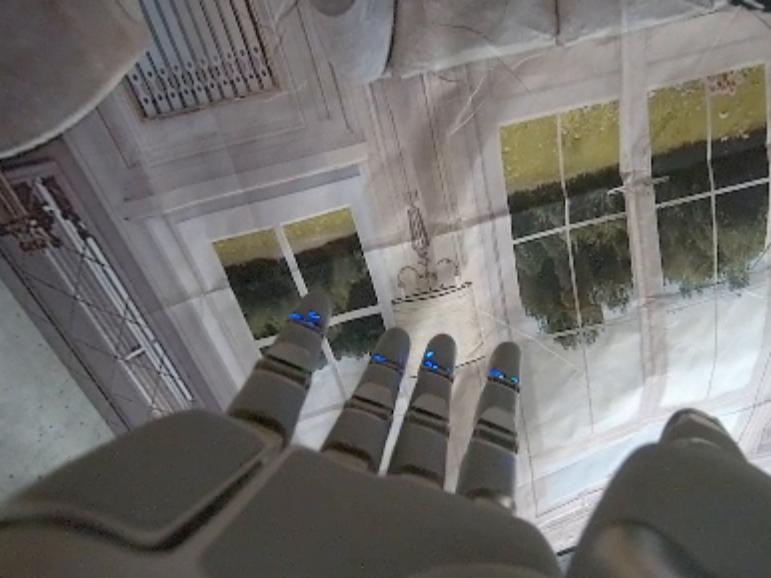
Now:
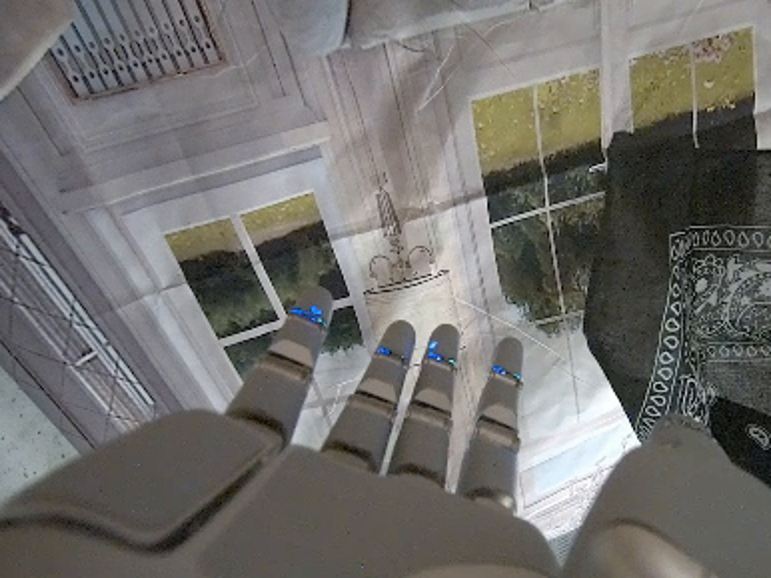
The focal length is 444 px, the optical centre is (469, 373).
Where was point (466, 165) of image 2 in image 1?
[492, 185]
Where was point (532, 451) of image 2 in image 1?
[544, 460]
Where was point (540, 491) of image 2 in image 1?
[551, 500]
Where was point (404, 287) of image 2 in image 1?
[429, 297]
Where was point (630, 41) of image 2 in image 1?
[648, 74]
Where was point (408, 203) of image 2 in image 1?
[437, 218]
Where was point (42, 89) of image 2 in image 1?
[117, 108]
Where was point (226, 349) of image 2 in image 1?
[261, 349]
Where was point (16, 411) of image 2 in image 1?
[64, 401]
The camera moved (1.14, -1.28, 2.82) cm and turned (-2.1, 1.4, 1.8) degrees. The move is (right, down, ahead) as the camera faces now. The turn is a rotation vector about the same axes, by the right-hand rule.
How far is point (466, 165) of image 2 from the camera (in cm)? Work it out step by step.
Same point in image 1: (492, 185)
Lens distortion: small, but non-square pixels can throw off triangulation
Depth by eye: about 50.6 cm
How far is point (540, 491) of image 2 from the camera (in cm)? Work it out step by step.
Same point in image 1: (551, 500)
Lens distortion: small, but non-square pixels can throw off triangulation
Depth by eye: about 73.4 cm
